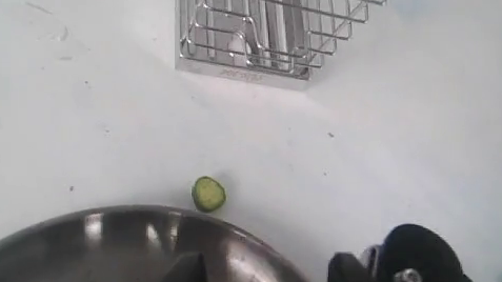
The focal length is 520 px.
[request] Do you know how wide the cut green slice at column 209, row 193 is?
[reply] About 0.8 inches across.
